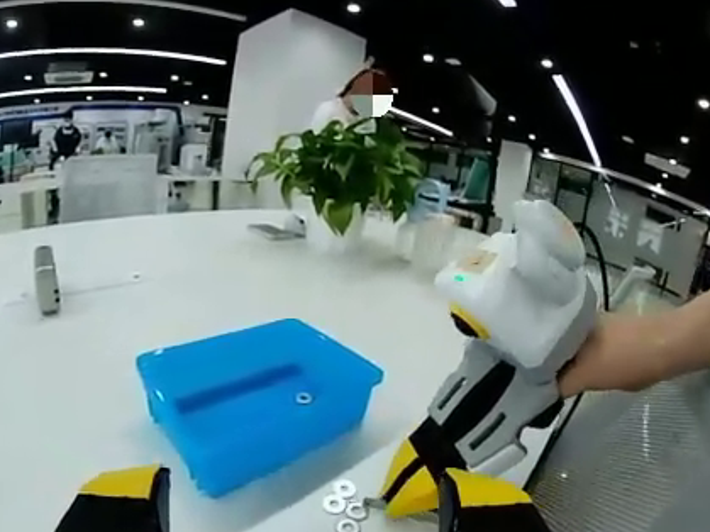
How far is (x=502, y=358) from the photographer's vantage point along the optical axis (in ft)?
0.649

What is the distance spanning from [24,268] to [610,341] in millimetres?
809

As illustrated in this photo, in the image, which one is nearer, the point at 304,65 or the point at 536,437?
the point at 536,437

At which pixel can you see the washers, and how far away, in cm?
[343,502], 20.5 cm

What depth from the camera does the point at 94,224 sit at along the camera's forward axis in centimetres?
80.5

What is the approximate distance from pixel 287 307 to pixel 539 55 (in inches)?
147.11

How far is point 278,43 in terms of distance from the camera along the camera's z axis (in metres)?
2.681

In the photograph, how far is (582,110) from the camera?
3412mm

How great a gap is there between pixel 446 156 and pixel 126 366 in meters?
4.994

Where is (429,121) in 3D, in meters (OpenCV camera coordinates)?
(1.144, -2.147, 4.929)

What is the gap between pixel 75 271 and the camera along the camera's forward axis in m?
0.484

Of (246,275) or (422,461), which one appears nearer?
(422,461)

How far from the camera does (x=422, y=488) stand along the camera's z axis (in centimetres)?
17.9

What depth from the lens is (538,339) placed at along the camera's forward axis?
151 millimetres

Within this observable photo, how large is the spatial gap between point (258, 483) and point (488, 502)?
18.6 cm

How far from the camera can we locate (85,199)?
1.221 meters

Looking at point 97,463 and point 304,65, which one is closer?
point 97,463

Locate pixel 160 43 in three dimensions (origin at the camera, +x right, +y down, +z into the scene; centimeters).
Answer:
(-231.6, -292.4, 338.6)
